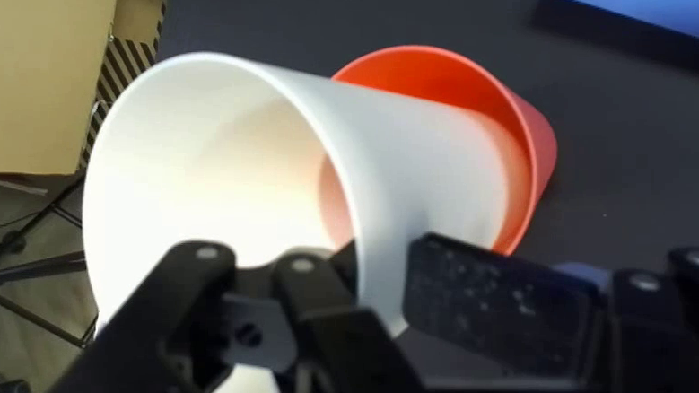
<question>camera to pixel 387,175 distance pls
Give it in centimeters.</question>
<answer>about 15.2 cm</answer>
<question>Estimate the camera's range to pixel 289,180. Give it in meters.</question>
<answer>about 0.231 m</answer>
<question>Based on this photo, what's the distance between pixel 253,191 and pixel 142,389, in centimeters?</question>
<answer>about 13.7 cm</answer>
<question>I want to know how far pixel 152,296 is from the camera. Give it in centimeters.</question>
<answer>about 11.4 cm</answer>
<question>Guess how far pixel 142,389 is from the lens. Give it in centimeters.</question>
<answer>about 9.0 cm</answer>
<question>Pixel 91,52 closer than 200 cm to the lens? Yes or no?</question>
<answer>yes</answer>
